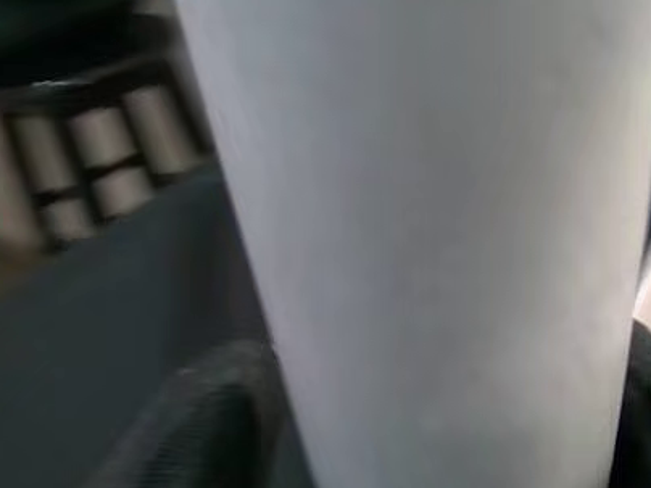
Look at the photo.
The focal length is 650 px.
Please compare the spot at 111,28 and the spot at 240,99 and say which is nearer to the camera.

The spot at 240,99.

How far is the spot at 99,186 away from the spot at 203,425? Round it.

Approximately 89 centimeters.

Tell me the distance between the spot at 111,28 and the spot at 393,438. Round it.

It comes to 91 centimeters.

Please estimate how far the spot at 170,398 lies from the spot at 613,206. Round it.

Best guess: 5 centimeters.

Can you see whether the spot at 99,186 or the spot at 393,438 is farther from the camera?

That would be the spot at 99,186.

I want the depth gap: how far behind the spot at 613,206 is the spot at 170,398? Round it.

2 centimeters farther.

